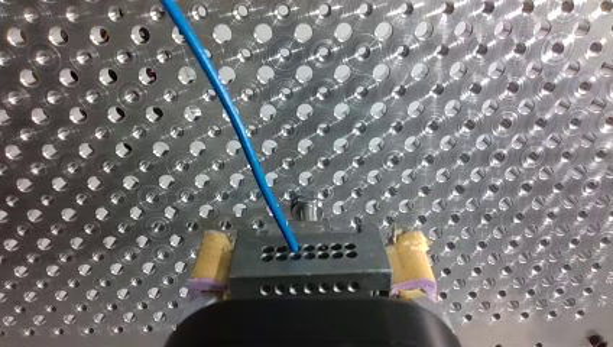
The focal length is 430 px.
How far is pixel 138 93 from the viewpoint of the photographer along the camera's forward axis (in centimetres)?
21.7

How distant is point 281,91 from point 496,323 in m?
0.211

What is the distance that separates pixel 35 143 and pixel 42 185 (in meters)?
0.024

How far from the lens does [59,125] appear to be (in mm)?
222

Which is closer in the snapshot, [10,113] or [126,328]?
[10,113]

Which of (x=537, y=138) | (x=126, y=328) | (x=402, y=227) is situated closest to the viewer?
(x=537, y=138)

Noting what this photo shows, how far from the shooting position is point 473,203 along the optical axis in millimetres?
252

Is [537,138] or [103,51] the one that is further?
[537,138]

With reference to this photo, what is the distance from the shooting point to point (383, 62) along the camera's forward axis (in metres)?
0.213

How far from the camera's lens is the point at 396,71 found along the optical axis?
0.708ft

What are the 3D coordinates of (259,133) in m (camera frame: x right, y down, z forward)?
(-0.026, -0.027, 0.228)

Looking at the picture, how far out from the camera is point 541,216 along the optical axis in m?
0.256

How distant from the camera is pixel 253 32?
205 mm

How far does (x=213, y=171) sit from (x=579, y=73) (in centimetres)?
19.1

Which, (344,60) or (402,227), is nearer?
(344,60)

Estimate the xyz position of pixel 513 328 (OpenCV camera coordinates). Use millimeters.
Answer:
(139, 97, 295)

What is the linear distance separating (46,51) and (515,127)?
23.6 centimetres

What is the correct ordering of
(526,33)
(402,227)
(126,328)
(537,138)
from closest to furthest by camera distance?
(526,33) < (537,138) < (402,227) < (126,328)

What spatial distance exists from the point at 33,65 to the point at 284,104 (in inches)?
4.74

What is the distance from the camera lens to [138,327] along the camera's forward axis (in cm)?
28.3

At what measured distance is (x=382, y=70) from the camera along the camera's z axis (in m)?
0.215

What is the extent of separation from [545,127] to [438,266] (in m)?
0.101

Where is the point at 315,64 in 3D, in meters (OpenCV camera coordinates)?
(0.004, -0.059, 0.213)
